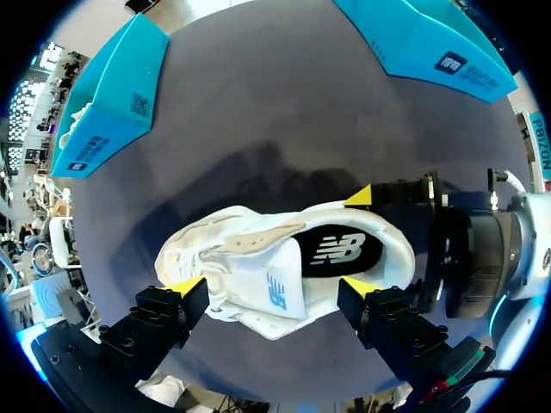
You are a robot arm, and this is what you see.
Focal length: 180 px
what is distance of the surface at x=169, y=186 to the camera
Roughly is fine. It's 25cm away.
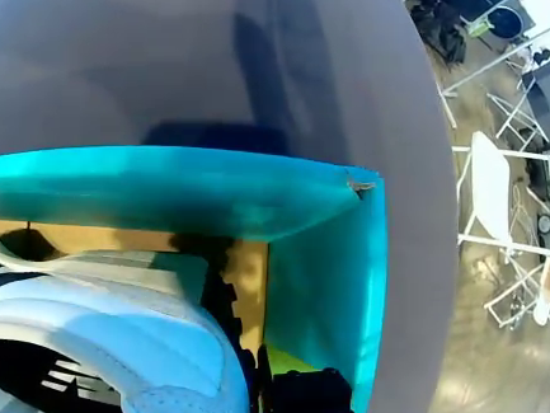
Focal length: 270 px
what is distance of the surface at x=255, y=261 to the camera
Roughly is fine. It's 20cm away.
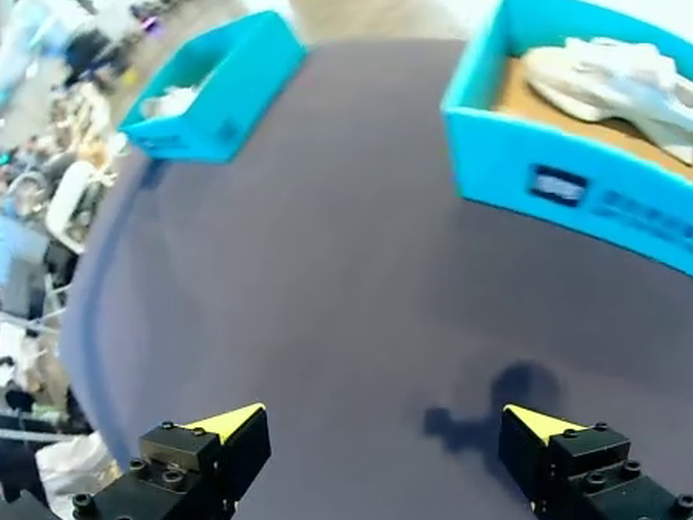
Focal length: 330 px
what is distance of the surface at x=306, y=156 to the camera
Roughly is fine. It's 47cm away.
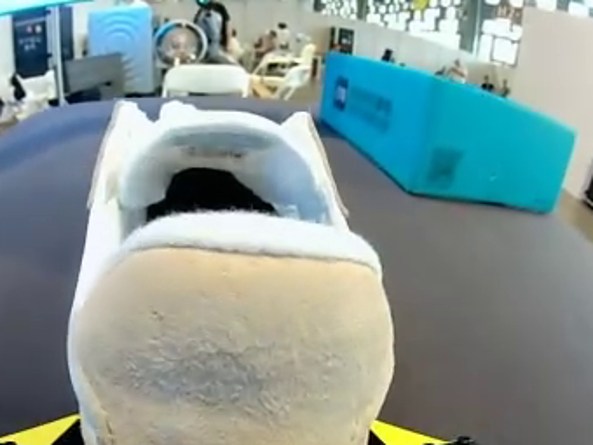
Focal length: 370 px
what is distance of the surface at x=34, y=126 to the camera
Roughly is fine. It's 58cm away.
